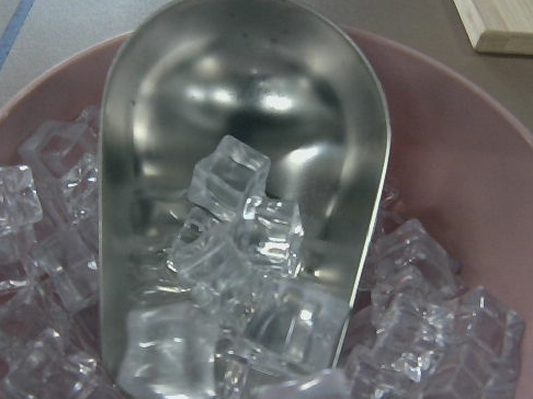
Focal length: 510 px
How wide is the ice seen at (229,175), for grasping purposes? about 2.3cm
